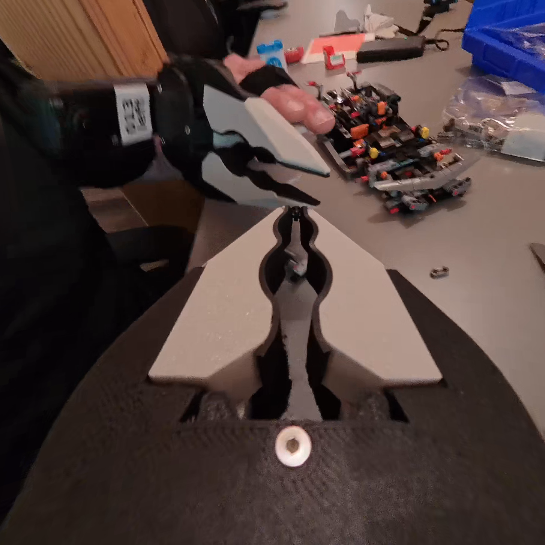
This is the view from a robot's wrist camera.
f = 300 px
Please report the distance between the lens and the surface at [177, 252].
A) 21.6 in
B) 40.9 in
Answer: A)
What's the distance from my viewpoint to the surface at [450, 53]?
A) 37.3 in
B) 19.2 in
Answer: B)
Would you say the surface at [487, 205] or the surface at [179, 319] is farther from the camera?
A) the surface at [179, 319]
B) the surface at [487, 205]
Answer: B)
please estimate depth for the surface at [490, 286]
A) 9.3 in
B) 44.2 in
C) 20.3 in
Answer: A)
